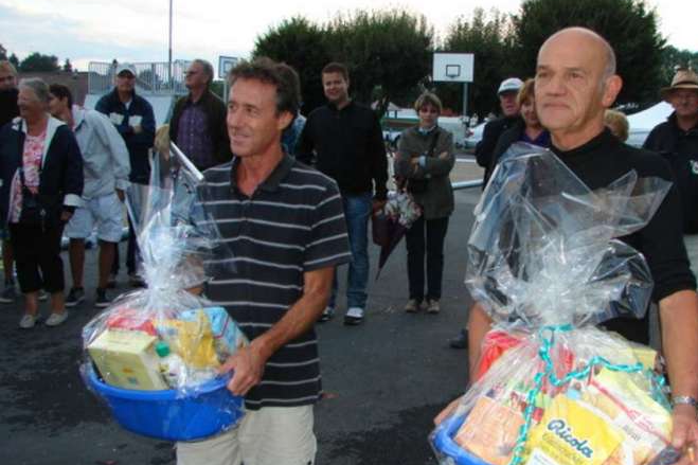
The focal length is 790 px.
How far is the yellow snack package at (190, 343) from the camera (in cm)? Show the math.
Endpoints: (183, 313), (198, 369)
Real size ≈ 17.1 cm
Size in the image = √((198 - 183)² + (369 - 313)²) = 58 px
Depth = focal length × real size / size in the image = 790 × 17.1 / 58 = 232.9 cm
